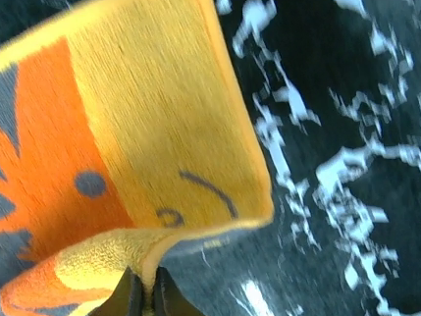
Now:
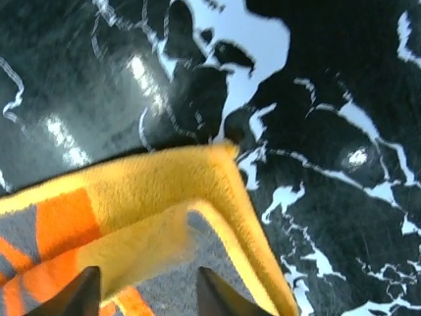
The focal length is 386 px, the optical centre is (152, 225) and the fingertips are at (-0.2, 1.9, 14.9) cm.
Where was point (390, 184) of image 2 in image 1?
out of view
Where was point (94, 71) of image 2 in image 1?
out of view
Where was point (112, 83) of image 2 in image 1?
out of view
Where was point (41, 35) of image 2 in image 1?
out of view
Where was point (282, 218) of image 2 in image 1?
[255, 47]
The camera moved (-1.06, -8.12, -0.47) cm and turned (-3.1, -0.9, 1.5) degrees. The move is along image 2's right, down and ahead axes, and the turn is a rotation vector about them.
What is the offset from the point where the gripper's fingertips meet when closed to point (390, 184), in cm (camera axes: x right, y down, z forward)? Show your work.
Match in image 1: out of view, so can't triangulate
Estimated depth ≈ 13.6 cm
Right of the camera = (x - centre x) * depth / focal length = (390 - 152) * 13.6 / 386 = 8.4 cm
Down from the camera = (y - centre y) * depth / focal length = (184 - 225) * 13.6 / 386 = -1.4 cm
Offset = (right, down, depth) - fingertips = (8.4, -1.4, 13.6) - (-0.2, 1.9, 14.9) = (8.6, -3.3, -1.3) cm
If I closed now, would that point be between the fingertips? no
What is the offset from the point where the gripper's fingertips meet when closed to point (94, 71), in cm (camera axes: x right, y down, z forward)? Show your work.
Match in image 1: out of view, so can't triangulate
Estimated depth ≈ 13.8 cm
Right of the camera = (x - centre x) * depth / focal length = (94 - 152) * 13.8 / 386 = -2.1 cm
Down from the camera = (y - centre y) * depth / focal length = (71 - 225) * 13.8 / 386 = -5.5 cm
Offset = (right, down, depth) - fingertips = (-2.1, -5.5, 13.8) - (-0.2, 1.9, 14.9) = (-1.9, -7.4, -1.1) cm
If I closed now, would that point be between the fingertips? no
